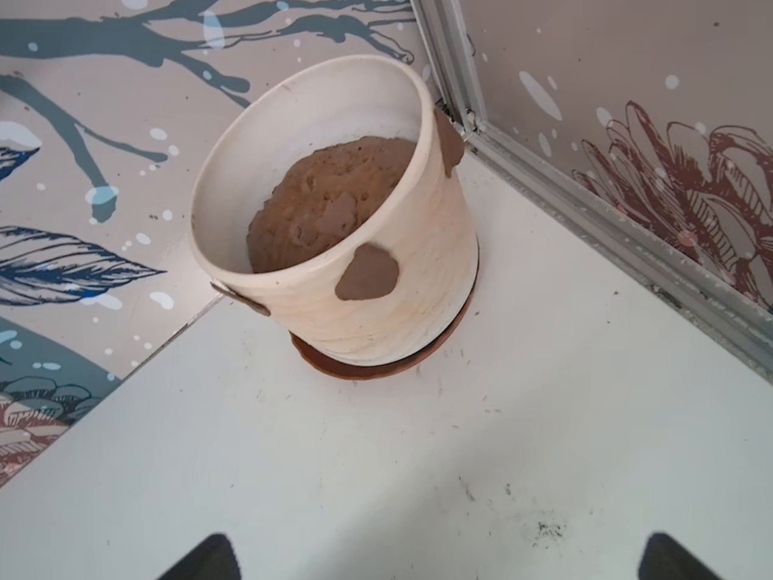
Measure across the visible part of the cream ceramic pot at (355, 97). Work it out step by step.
Physical span ≈ 17.7 cm
Opposite edges: (274, 319), (429, 95)
Span in the image = sqrt((429 - 274)^2 + (319 - 95)^2) = 272 px
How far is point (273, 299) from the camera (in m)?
0.268
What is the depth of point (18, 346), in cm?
47.5
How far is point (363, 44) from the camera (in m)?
0.504
